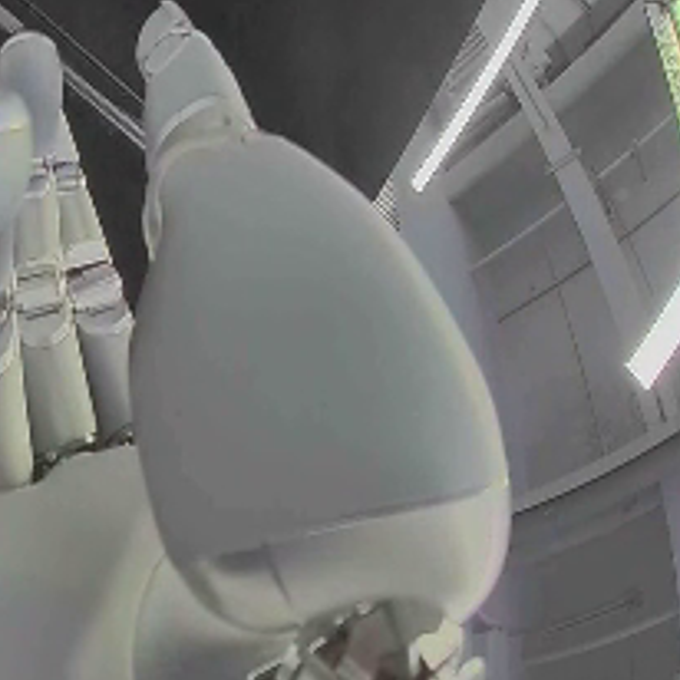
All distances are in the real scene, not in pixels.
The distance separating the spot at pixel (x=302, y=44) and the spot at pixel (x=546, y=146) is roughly 1.75 m.
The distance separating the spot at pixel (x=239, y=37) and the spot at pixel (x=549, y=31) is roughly 2.81 m.
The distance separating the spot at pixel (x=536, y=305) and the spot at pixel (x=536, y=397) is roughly 0.42 m.
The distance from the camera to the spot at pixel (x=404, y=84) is 1.19 m.
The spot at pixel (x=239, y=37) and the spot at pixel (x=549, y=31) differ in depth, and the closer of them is the spot at pixel (x=239, y=37).
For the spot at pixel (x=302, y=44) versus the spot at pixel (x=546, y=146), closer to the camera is the spot at pixel (x=302, y=44).
